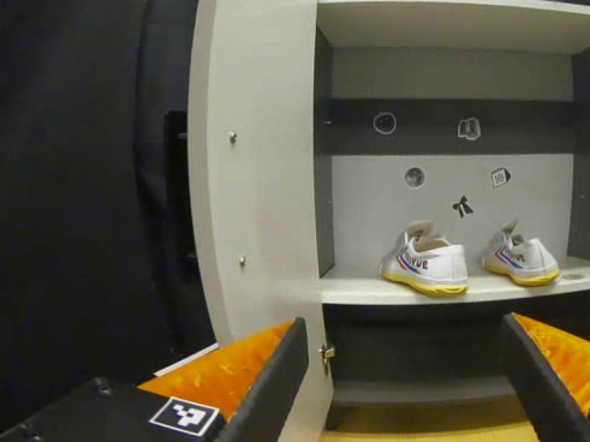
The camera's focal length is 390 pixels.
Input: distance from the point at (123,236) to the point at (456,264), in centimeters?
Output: About 83.0 cm.
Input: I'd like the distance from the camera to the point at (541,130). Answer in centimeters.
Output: About 60.9 cm.
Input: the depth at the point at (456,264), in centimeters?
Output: About 45.4 cm.
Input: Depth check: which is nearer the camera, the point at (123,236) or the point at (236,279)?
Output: The point at (236,279).
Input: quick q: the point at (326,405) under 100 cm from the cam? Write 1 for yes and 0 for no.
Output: 1
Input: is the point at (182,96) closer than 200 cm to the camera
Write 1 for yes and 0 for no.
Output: 1
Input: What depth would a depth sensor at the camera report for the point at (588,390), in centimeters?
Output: About 7.6 cm.
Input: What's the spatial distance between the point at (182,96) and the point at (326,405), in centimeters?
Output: About 87.5 cm.
